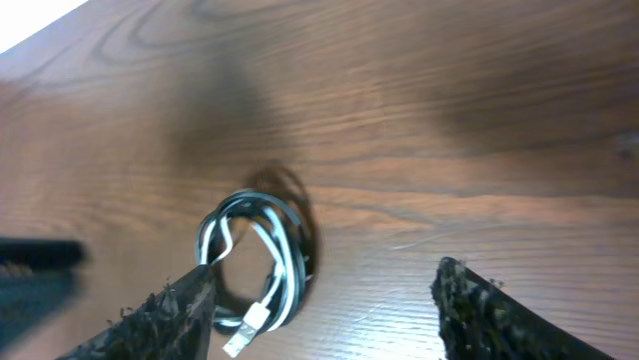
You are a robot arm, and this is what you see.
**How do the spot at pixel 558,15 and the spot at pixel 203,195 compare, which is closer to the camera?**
the spot at pixel 558,15

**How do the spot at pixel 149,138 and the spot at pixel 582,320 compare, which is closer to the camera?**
the spot at pixel 582,320

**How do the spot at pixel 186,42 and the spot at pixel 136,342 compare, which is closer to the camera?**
the spot at pixel 136,342

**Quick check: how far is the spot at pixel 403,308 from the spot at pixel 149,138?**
about 32.7 centimetres

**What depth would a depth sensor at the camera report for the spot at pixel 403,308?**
about 21.7 centimetres

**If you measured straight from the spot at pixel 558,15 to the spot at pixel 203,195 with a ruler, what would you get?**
about 31.2 centimetres

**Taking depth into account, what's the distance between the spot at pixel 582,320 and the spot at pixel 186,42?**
about 42.0 centimetres

